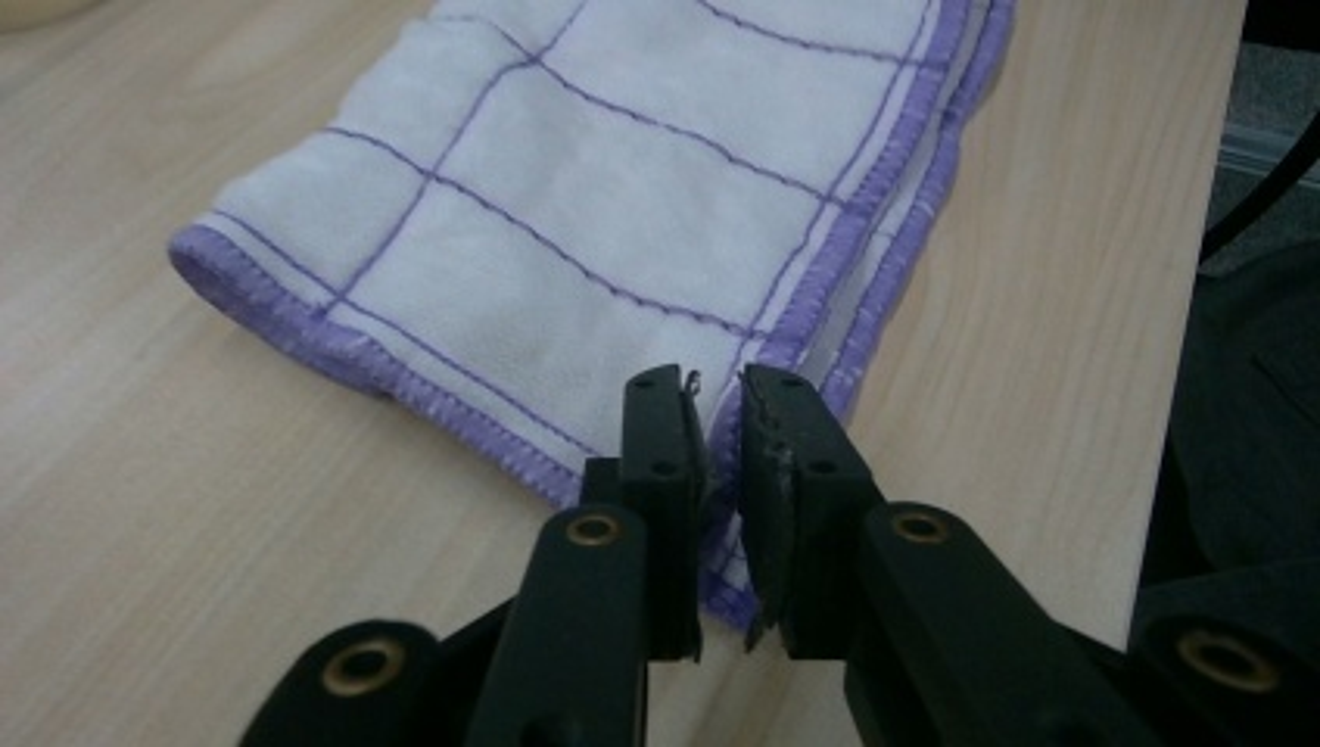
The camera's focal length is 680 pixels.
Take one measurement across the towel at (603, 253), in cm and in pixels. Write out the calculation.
Real span ≈ 15.2 cm
Edges: (172, 253), (916, 253)
Span in pixels = 916 − 172 = 744 px
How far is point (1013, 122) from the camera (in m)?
0.171
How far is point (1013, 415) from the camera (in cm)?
12.9
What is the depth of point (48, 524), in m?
0.127
